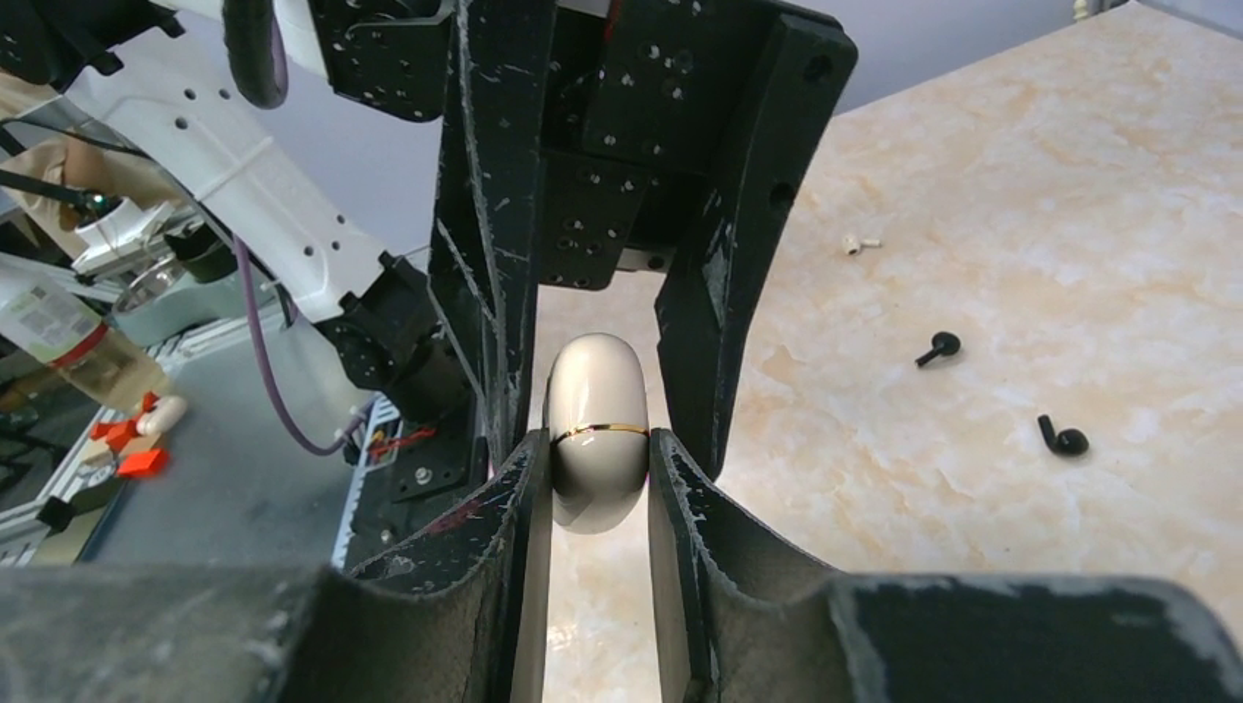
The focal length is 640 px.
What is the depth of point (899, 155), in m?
0.596
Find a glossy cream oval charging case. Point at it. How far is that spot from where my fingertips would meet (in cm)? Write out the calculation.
Where the fingertips would meet: at (604, 443), depth ≈ 14.9 cm
Glossy cream oval charging case: at (597, 391), depth ≈ 14.0 cm
Forward = object depth - fingertip depth = 14.0 - 14.9 = -0.9 cm
Right of the fingertips ≈ -0.1 cm
Down from the fingertips ≈ -1.3 cm
Total distance = sqrt(forward^2 + right^2 + down^2) = sqrt((-0.9)^2 + (-0.1)^2 + (-1.3)^2) = 1.6 cm
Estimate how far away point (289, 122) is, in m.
0.701
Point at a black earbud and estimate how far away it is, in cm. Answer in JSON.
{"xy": [1067, 443], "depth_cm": 35.1}
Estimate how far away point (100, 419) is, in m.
0.787
